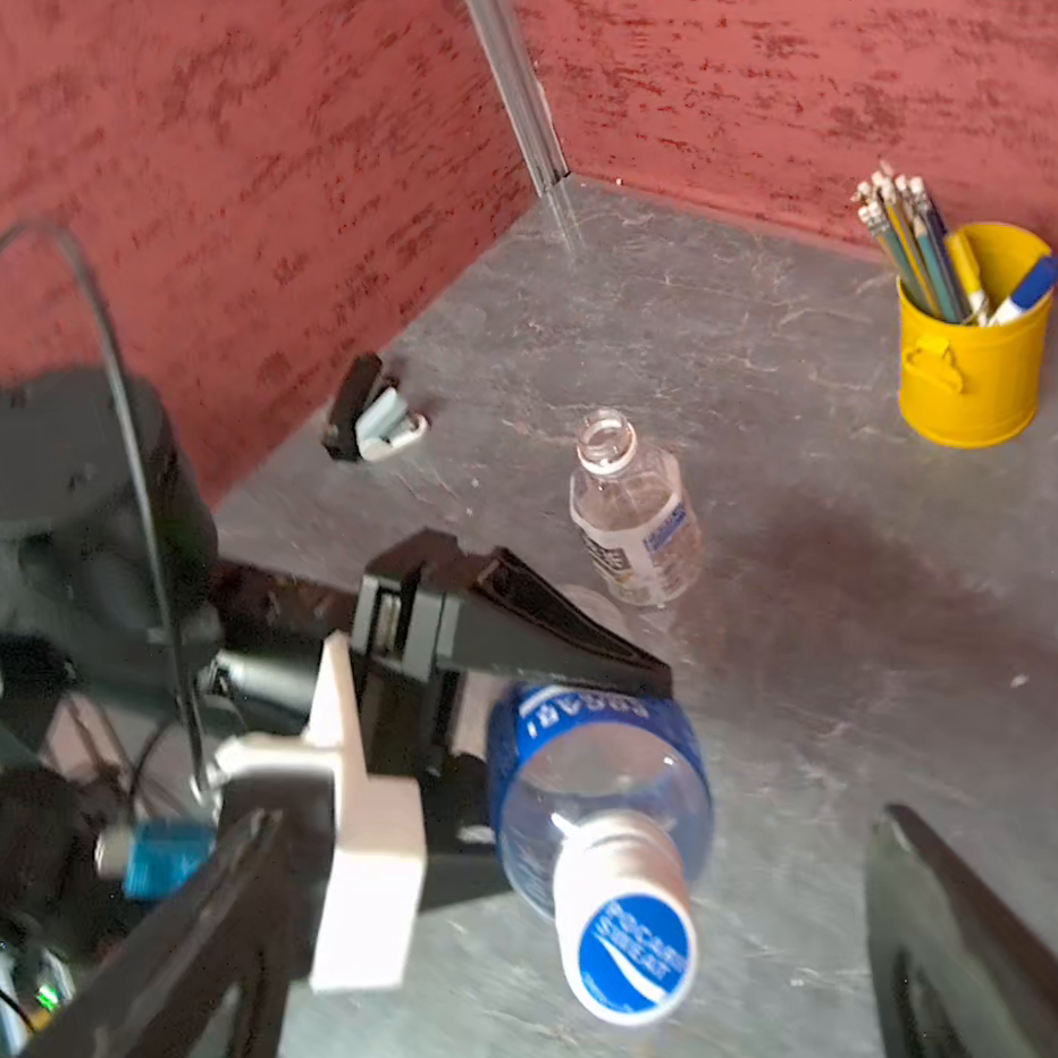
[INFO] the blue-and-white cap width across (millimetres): 29
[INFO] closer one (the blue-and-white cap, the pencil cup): blue-and-white cap
